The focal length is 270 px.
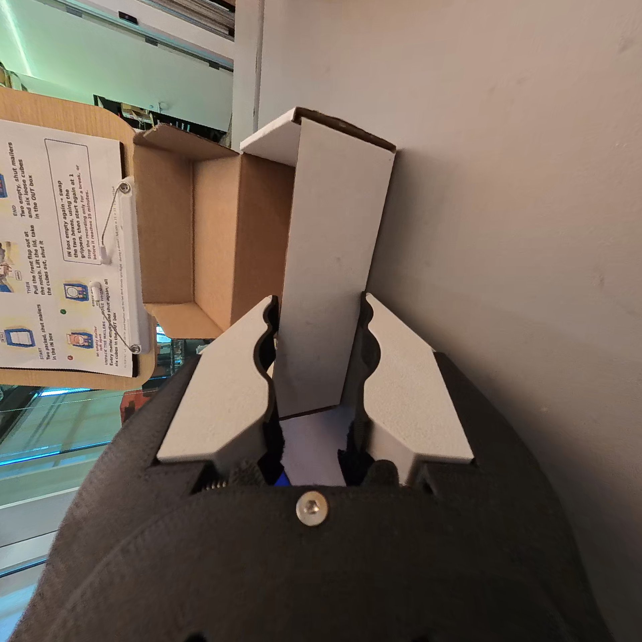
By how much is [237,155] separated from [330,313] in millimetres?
140

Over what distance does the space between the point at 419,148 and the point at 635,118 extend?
0.07 meters

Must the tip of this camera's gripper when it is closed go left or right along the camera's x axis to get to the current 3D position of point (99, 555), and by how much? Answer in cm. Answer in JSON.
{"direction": "left", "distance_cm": 3.9}

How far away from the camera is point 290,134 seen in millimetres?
126

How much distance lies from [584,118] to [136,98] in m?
5.05

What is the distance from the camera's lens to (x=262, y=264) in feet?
0.74

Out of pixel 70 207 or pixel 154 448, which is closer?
pixel 154 448

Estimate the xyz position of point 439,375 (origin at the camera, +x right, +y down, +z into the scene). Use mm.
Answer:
(37, 17, 84)

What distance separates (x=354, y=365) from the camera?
0.546ft

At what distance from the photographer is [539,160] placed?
8.1cm

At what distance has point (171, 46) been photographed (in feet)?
9.76

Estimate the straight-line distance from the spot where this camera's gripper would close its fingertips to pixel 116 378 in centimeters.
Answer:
37.0

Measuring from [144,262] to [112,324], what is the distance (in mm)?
130

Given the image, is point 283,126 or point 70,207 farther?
point 70,207

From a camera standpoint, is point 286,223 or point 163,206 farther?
point 163,206

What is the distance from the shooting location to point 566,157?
0.08m

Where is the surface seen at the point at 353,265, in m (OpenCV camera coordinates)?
(0.017, -0.029, 0.140)

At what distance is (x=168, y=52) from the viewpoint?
3.01 m

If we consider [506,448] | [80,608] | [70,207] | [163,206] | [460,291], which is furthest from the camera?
[70,207]

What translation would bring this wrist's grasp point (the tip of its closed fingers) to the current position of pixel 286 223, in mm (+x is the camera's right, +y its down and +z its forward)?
(-27, -65, 67)

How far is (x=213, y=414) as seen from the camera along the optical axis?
2.85 inches

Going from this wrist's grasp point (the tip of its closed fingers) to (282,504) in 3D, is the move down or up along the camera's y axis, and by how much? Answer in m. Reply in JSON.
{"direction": "down", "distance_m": 0.049}

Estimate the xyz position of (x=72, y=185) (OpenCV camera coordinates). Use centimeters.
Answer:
(-27.4, -15.0, 29.7)

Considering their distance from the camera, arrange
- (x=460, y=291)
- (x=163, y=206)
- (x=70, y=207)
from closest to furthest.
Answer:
(x=460, y=291)
(x=163, y=206)
(x=70, y=207)

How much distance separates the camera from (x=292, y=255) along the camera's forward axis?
4.81 inches

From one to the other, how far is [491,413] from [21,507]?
3785mm

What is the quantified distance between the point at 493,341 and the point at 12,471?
497.7cm
